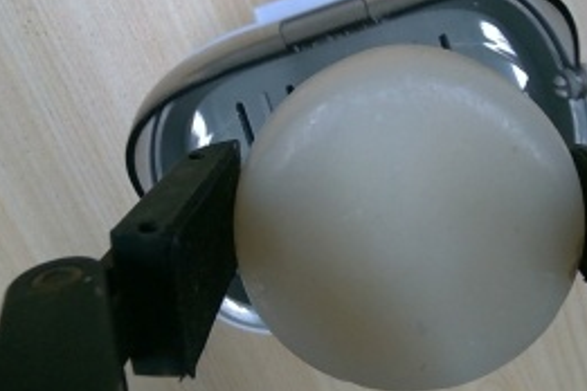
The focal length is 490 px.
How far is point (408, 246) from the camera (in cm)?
7.8
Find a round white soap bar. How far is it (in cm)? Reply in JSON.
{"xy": [410, 216], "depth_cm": 7.7}
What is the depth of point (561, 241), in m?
0.081
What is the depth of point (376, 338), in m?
0.080
